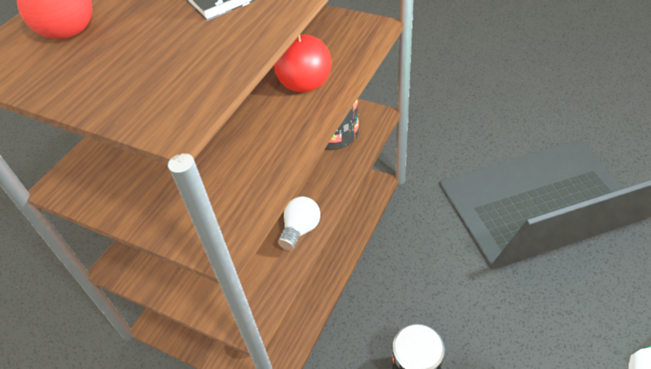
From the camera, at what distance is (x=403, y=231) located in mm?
1066

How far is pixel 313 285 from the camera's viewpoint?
3.256 ft

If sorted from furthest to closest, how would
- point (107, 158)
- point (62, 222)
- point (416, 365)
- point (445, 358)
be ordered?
point (62, 222) → point (445, 358) → point (416, 365) → point (107, 158)

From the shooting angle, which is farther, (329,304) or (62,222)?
(62,222)

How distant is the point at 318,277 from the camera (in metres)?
1.003

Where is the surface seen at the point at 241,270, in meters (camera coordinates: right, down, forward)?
(-0.090, 0.092, 0.589)

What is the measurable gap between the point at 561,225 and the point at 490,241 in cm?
16.5

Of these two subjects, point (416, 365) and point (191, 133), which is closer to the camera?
point (191, 133)

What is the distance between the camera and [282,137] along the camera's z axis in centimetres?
71.3

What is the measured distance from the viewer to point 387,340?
0.922 metres

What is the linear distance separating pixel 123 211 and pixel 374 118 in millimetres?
500

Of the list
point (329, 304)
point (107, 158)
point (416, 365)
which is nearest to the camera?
point (107, 158)

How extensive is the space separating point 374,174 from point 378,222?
0.402ft

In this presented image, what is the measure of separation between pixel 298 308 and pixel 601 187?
638 mm

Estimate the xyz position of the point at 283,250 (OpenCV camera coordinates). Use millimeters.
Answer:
(-63, 98, 823)

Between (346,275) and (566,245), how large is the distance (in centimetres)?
40.8

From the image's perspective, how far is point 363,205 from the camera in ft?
3.620

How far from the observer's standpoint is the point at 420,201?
43.75 inches

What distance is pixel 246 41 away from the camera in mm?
538

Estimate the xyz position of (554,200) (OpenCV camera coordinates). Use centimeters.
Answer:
(44.6, 3.1, 107.1)

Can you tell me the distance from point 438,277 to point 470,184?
22.5cm

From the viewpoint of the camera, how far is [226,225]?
2.054 feet
